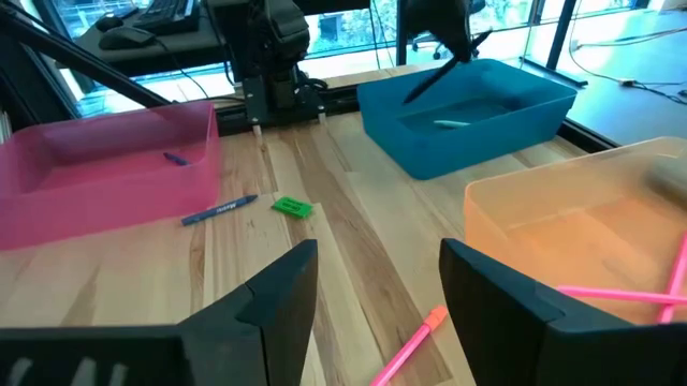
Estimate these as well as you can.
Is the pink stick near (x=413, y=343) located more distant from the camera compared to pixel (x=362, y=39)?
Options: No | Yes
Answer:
No
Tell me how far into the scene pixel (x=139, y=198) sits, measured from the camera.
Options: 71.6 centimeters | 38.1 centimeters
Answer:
38.1 centimeters
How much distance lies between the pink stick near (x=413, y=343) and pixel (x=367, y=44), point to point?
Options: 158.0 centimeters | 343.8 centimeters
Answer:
343.8 centimeters
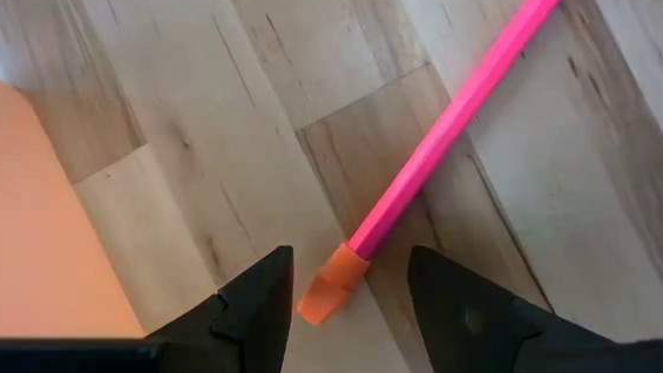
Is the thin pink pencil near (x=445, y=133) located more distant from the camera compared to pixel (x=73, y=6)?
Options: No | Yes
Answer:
No
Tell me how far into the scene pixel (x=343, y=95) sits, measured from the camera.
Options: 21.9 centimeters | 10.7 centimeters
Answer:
10.7 centimeters
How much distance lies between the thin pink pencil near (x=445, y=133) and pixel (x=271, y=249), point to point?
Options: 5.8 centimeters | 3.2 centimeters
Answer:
5.8 centimeters
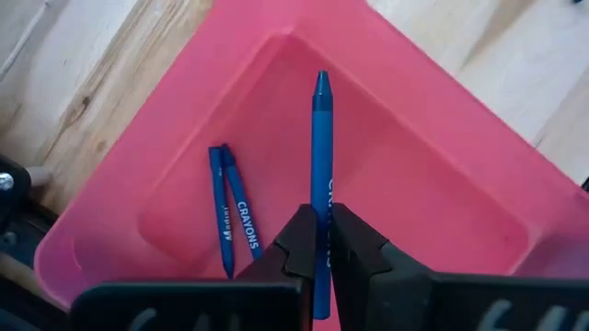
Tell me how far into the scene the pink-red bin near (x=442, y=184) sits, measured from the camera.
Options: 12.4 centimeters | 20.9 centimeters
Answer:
20.9 centimeters
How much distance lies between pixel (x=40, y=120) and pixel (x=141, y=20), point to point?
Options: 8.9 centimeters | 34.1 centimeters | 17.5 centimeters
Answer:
8.9 centimeters
